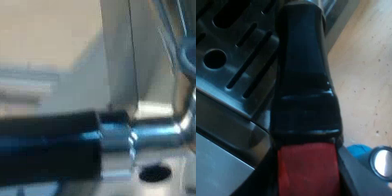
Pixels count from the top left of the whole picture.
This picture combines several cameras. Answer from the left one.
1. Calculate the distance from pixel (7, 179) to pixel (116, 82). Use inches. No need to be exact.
About 6 inches.
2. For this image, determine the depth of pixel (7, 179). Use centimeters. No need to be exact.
About 23 centimeters.
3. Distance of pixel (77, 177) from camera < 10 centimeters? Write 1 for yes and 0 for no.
0
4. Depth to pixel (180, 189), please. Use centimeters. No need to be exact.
About 30 centimeters.
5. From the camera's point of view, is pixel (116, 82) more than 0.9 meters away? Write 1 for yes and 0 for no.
0
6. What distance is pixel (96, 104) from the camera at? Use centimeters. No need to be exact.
About 40 centimeters.
